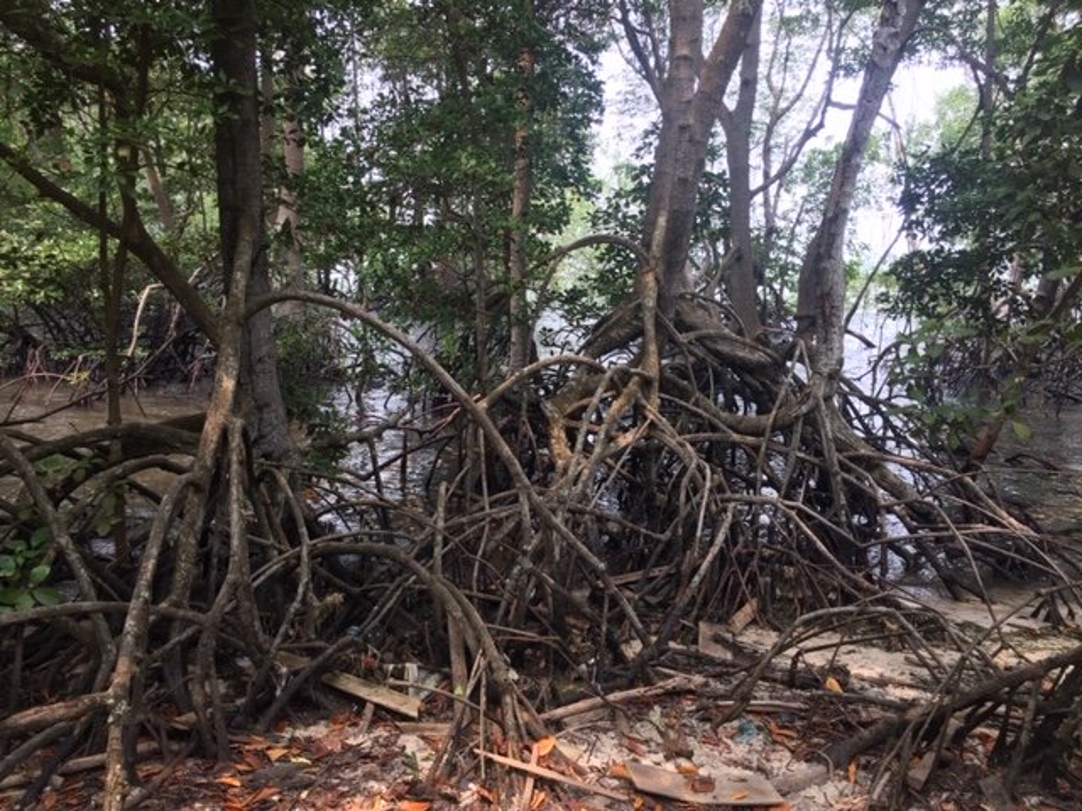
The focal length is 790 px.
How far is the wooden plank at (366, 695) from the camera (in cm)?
273.7
